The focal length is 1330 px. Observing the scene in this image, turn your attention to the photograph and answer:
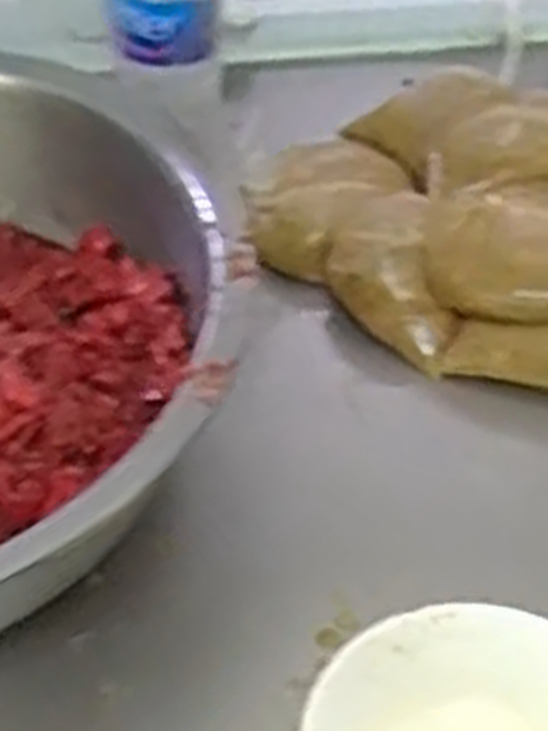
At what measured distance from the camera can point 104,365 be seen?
68.9 centimetres

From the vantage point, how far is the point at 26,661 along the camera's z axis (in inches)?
24.55

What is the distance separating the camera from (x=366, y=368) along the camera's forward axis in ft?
2.477

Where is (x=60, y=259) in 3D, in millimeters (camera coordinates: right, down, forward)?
(-119, -58, 759)

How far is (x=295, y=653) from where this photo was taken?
624mm

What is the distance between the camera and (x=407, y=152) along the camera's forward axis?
0.852 metres

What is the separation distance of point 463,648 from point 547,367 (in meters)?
0.222

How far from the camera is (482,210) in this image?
769mm

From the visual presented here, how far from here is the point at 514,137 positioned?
833mm

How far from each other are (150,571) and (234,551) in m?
0.042

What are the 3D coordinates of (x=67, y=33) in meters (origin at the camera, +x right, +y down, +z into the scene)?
(-0.144, -0.228, 0.966)

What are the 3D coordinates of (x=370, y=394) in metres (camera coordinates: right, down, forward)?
(0.053, 0.016, 0.737)

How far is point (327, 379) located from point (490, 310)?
0.096m

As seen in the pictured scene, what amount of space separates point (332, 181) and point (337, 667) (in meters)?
0.364

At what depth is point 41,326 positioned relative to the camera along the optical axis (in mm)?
704

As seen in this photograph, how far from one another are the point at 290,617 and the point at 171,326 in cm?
17.0

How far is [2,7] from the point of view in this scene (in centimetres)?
96.2
